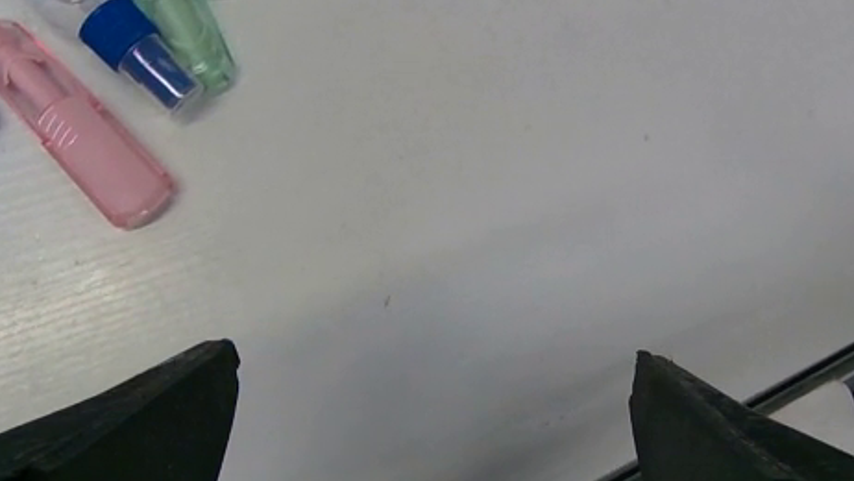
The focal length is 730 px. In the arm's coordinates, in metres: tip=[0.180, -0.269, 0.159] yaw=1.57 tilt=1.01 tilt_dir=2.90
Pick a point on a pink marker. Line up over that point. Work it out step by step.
Pink marker: at (91, 143)
Spot straight below the gripper: (316, 355)
Error right in the picture ≈ -0.082 m
Error up in the picture ≈ 0.075 m
Picture right, in the arm's axes = (cos(yaw), sin(yaw)) = (cos(1.57), sin(1.57)) = (0.001, 1.000)
Picture up, in the arm's axes = (-sin(yaw), cos(yaw)) = (-1.000, 0.001)
Move = error right * picture right + error up * picture up = -0.082 * (0.001, 1.000) + 0.075 * (-1.000, 0.001) = (-0.075, -0.082) m
Goal = tip + move = (0.180, -0.269) + (-0.075, -0.082) = (0.105, -0.351) m
Length of the move = sqrt((-0.075)^2 + (-0.082)^2) = 0.111 m
Already lined up (within 0.02 m)? 0.111 >= 0.02, so no
